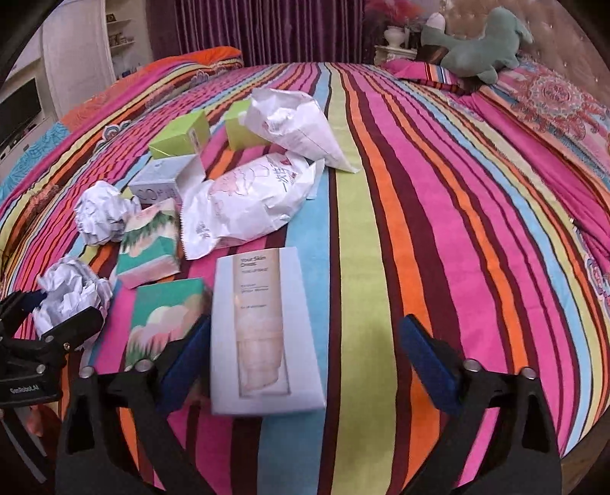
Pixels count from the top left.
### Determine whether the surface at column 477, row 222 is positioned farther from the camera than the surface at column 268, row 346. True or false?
true

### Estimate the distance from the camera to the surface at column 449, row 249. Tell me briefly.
Estimated at 6.2 inches.

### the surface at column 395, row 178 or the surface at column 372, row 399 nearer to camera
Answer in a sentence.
That would be the surface at column 372, row 399.

